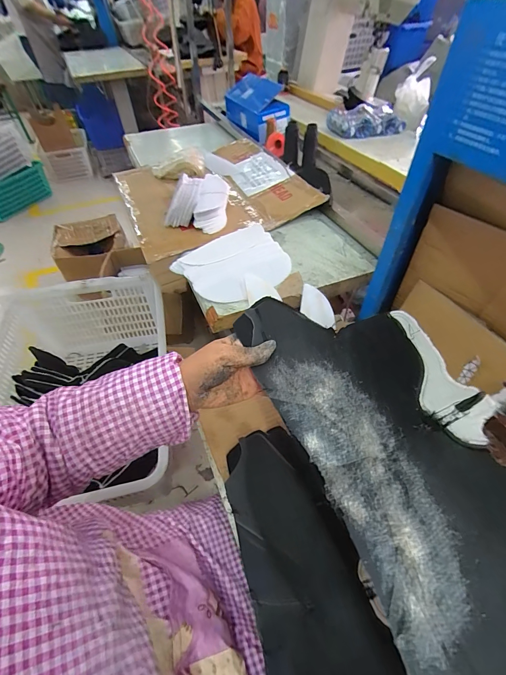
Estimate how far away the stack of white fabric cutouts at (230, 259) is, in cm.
66.0
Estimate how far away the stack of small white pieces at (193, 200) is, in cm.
82.3
